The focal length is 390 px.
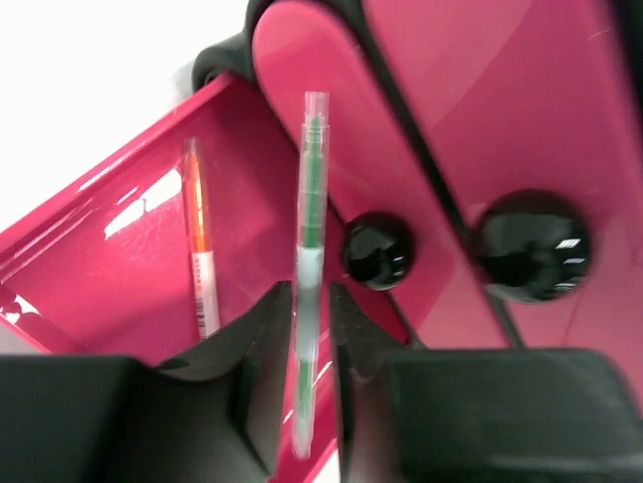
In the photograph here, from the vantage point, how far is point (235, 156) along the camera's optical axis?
0.668 ft

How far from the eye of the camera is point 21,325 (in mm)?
147

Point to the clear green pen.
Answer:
(311, 181)

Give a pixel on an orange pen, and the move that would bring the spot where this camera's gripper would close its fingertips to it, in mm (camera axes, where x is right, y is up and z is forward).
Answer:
(198,242), offset (-55, 19, 42)

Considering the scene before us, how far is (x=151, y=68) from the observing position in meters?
0.190

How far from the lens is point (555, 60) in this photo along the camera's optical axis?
0.276 feet

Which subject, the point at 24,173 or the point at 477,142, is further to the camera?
the point at 24,173

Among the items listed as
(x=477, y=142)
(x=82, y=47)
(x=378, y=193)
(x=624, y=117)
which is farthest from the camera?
(x=82, y=47)

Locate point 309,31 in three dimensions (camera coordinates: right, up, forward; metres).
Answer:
(-0.005, 0.066, 0.123)

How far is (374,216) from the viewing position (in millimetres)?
150

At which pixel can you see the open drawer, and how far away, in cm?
(131, 292), 17.8 cm

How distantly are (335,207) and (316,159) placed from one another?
5.4 centimetres

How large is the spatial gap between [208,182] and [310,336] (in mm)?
97

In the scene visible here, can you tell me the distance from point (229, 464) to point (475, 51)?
0.103 metres

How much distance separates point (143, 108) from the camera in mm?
188

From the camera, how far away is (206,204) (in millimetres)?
193

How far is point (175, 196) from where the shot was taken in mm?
190

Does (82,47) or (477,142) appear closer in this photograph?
(477,142)

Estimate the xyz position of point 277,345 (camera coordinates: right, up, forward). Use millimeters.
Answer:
(-13, -29, 111)

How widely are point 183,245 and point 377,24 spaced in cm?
13.4
